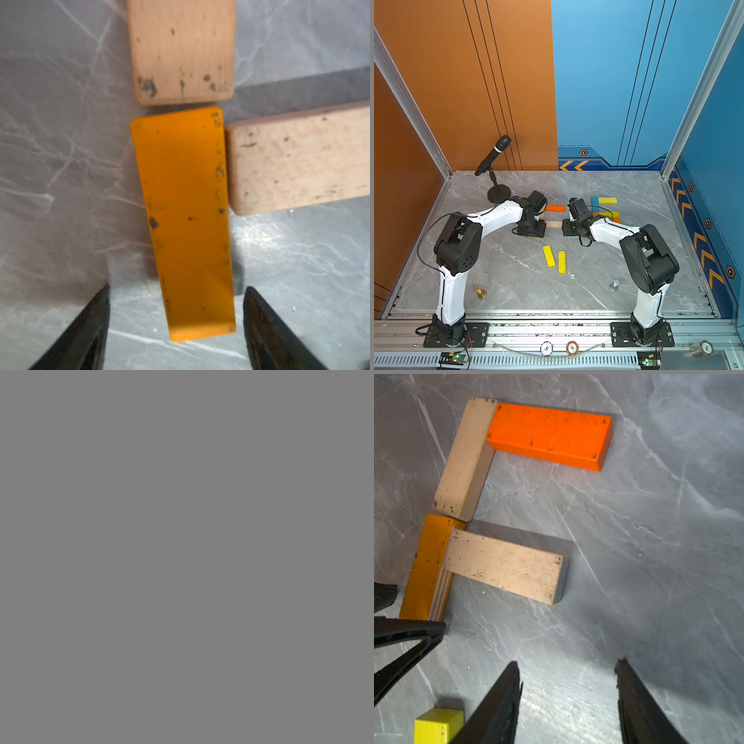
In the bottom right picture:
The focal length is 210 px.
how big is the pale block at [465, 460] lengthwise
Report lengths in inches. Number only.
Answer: 3.5
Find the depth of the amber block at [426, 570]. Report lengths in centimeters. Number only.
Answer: 15.6
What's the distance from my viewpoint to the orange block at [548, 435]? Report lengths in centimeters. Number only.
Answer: 14.0
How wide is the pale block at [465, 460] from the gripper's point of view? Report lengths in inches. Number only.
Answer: 1.3
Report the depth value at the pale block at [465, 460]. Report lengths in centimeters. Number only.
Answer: 15.8
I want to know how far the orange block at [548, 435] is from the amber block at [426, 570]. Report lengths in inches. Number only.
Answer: 5.0
